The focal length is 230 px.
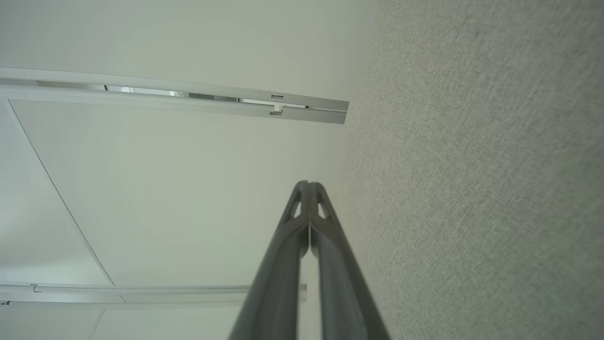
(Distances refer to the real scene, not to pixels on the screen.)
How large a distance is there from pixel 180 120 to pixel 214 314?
91.4 cm

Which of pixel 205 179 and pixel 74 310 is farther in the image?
pixel 74 310

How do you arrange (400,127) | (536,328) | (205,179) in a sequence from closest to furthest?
(536,328)
(400,127)
(205,179)

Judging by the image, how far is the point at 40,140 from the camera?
2.267ft

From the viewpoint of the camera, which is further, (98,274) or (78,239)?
(98,274)

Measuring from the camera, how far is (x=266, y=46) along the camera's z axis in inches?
24.45

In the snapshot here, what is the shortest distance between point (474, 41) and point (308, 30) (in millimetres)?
542

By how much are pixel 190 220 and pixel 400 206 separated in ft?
2.99

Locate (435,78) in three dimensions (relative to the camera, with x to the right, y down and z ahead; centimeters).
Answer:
(11.0, -7.5, 18.9)

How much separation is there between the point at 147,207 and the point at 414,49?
3.246 feet

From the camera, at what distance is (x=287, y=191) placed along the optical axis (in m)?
0.89

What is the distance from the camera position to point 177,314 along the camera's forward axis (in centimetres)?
108.1

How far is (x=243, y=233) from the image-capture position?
100.6cm

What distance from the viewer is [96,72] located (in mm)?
615

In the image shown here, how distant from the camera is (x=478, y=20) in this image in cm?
15.0

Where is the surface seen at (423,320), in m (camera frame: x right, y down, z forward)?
(0.098, 0.122, 0.185)

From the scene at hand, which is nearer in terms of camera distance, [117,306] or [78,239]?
[78,239]

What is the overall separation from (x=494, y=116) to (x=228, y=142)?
724mm

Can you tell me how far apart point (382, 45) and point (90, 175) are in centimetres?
97.7

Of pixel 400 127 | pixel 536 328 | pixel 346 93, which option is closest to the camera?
pixel 536 328

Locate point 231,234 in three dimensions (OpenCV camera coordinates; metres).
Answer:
(-0.297, 0.280, 1.000)

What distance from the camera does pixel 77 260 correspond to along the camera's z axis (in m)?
0.98

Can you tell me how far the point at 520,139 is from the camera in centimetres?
12.3
